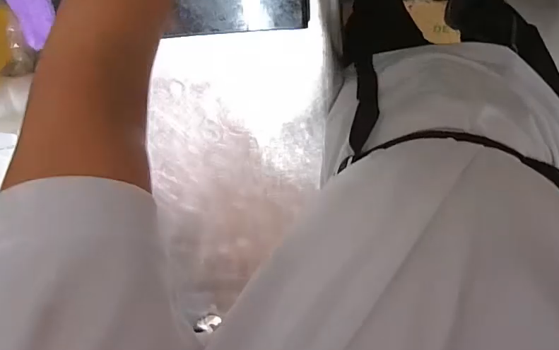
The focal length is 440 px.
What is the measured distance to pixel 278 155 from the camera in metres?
0.630

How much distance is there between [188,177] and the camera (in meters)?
0.666

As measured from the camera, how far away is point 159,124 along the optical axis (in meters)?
0.598

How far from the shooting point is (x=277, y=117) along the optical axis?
106.3cm

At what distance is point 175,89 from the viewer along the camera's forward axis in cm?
56.0

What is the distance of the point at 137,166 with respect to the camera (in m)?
0.217
